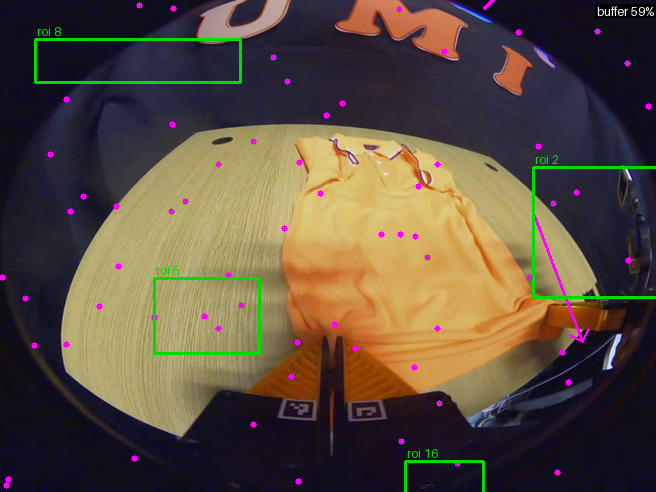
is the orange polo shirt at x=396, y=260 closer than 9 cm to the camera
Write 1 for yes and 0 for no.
0
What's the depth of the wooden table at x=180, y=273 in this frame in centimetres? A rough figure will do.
20
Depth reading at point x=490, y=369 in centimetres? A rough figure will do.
14
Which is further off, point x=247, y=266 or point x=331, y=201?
point x=331, y=201
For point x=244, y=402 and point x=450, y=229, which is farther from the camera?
point x=450, y=229
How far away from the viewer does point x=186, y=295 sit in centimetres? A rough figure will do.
18
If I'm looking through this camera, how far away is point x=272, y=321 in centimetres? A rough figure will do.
18
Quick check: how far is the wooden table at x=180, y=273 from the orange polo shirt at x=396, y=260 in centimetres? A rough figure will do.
24
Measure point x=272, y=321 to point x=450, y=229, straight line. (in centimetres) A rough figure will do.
27
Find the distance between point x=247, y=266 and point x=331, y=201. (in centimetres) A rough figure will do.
15
